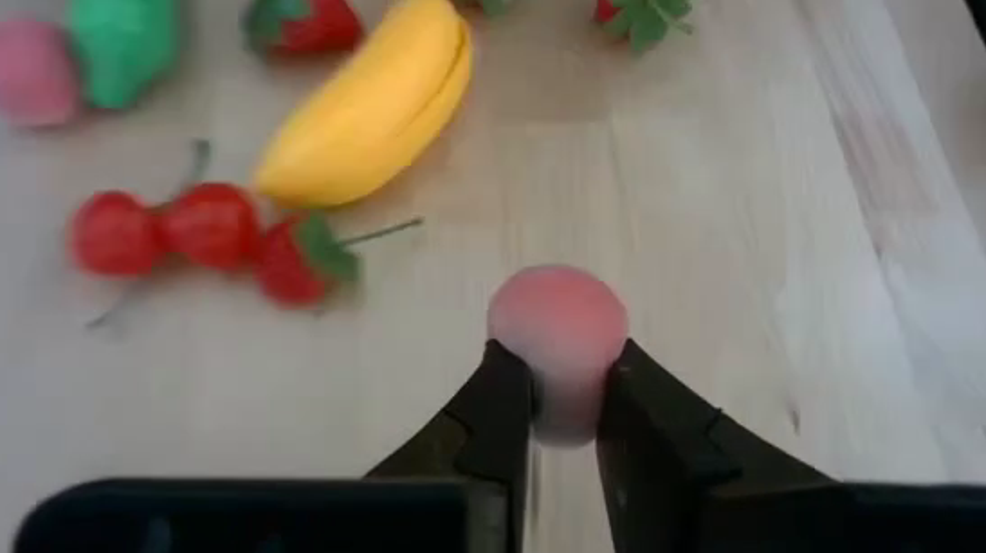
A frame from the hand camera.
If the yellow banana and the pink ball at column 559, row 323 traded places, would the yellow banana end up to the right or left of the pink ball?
right

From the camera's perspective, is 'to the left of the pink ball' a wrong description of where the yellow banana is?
no

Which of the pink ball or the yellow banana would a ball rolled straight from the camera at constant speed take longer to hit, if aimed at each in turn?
the yellow banana

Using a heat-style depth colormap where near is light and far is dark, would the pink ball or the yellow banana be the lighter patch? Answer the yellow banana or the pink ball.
the pink ball

